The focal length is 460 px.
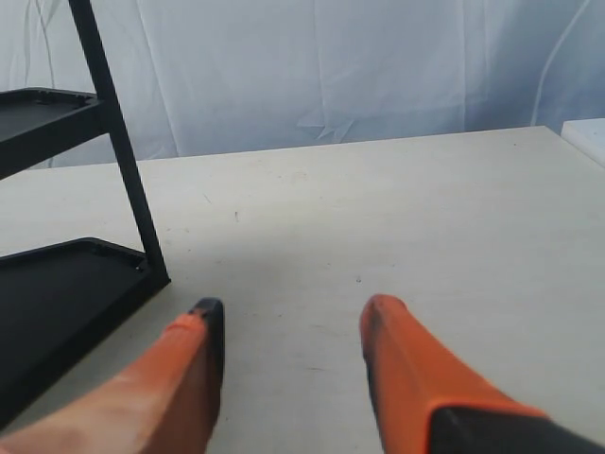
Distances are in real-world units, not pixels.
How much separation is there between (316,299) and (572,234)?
256 mm

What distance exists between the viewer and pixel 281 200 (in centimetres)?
55.3

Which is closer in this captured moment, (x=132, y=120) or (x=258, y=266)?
(x=258, y=266)

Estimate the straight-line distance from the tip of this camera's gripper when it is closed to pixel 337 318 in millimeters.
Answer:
267

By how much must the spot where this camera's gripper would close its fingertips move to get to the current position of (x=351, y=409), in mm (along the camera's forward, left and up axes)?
(187, -33, -100)

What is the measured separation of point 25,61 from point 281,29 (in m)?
0.385

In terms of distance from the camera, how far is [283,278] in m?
0.429

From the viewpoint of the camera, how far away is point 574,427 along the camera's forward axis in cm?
28.4

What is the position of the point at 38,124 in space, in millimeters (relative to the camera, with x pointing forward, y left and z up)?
(297, 166, 52)

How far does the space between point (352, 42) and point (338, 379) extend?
0.504 metres

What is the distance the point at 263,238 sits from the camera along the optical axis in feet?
1.600

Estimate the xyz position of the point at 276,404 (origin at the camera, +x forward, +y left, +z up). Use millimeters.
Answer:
(315, 17, -133)

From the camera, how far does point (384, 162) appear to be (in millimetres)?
616

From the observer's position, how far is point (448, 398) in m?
0.073

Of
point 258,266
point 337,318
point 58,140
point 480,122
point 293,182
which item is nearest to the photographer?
point 58,140

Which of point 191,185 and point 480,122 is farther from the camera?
point 480,122

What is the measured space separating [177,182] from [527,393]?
0.472 m

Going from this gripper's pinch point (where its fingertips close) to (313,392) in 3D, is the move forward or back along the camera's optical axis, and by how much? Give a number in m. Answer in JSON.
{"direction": "forward", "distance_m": 0.201}

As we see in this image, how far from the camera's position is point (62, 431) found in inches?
2.43

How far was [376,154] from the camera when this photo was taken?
63.8 cm

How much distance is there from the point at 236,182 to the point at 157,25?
270 millimetres

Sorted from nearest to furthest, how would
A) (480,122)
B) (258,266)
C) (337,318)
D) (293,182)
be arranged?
(337,318) → (258,266) → (293,182) → (480,122)

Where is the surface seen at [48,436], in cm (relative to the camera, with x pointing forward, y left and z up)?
(6.0, 3.2, -2.9)

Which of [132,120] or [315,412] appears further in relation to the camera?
[132,120]

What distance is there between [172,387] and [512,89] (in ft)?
2.436

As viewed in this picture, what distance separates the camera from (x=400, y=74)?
698 mm

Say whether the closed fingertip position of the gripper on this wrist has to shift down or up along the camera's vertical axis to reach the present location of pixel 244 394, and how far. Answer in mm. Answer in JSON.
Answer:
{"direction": "down", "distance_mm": 98}
